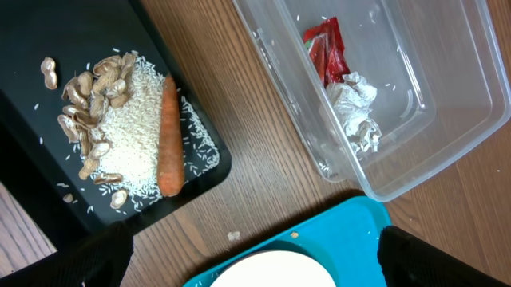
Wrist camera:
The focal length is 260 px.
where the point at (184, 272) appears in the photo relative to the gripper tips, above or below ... Below.
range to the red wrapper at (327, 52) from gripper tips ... 24.8 cm.
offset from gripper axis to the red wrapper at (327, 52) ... Right 7.9 cm, up 3.8 cm.
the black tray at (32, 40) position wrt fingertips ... Left 22.0 cm, up 5.3 cm, forward 20.0 cm.
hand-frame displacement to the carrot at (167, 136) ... Left 9.3 cm, down 4.0 cm, forward 17.6 cm.
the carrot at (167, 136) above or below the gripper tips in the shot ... Above.
